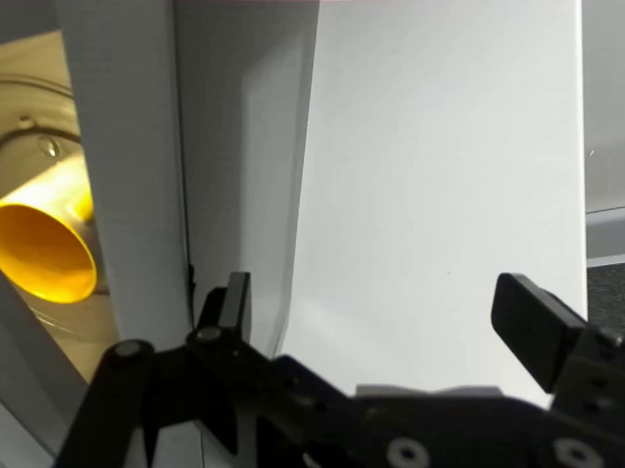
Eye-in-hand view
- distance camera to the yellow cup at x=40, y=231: 31 centimeters
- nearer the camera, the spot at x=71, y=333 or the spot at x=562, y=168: the spot at x=562, y=168
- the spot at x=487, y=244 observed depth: 40 centimeters
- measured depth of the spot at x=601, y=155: 54 centimeters
